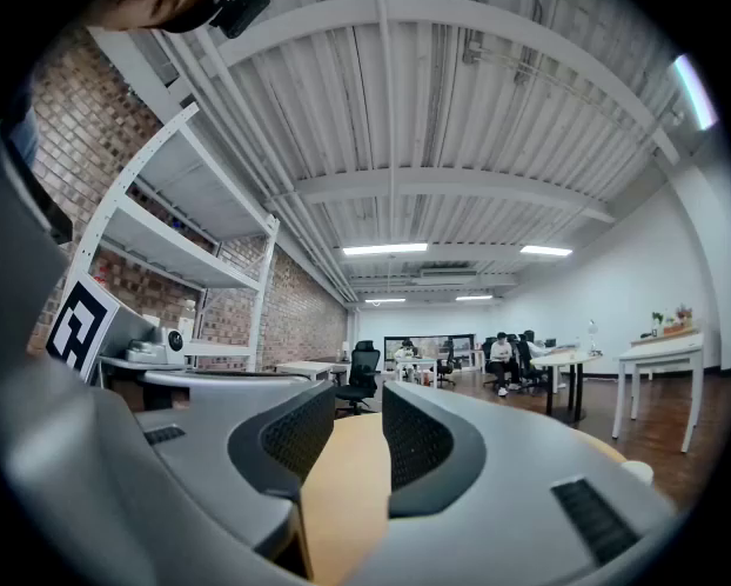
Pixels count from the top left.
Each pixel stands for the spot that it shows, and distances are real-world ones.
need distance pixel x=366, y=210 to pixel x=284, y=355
Between pixel x=366, y=210 and pixel x=284, y=355, the distance is 226.8 centimetres.
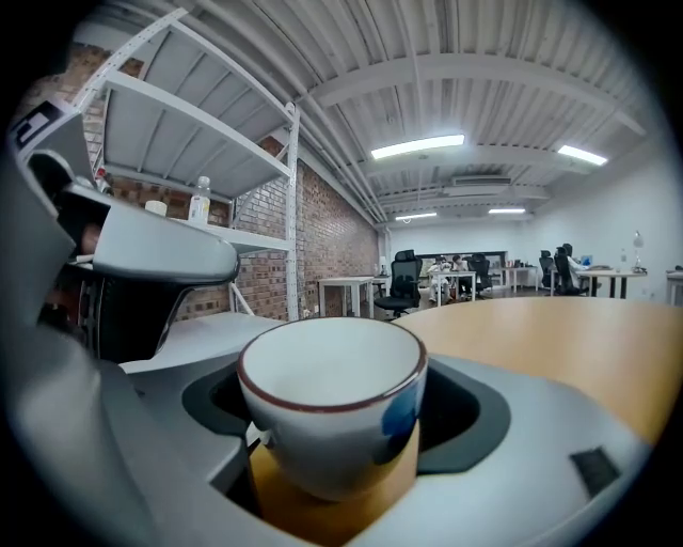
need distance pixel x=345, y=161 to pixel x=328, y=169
Between pixel x=345, y=161 and pixel x=328, y=169, the distance is 46.3 centimetres.
